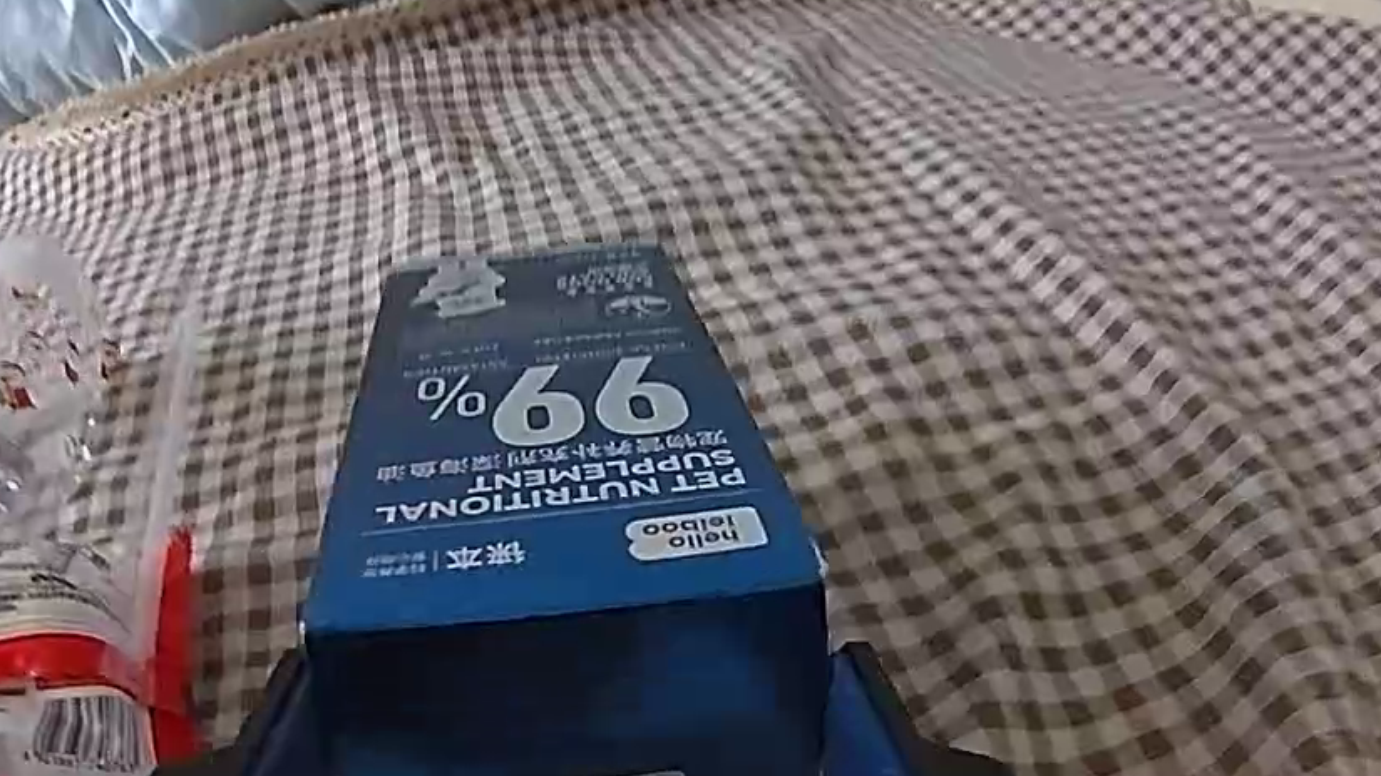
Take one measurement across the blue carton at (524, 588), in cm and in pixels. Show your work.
Physical span ~ 5.6 cm
Opposite edges: (307, 606), (818, 565)
Span in the image = sqrt((818 - 307)**2 + (606 - 565)**2) = 513 px
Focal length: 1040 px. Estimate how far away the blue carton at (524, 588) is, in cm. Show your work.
Distance from the camera = focal length * physical span / span in the image = 1040 * 5.6 / 513 = 11.4 cm
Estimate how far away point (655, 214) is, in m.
0.36
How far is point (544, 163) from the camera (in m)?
0.43
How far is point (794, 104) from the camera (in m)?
0.43
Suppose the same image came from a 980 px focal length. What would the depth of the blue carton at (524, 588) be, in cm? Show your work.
Distance from the camera = focal length * physical span / span in the image = 980 * 5.6 / 513 = 10.7 cm
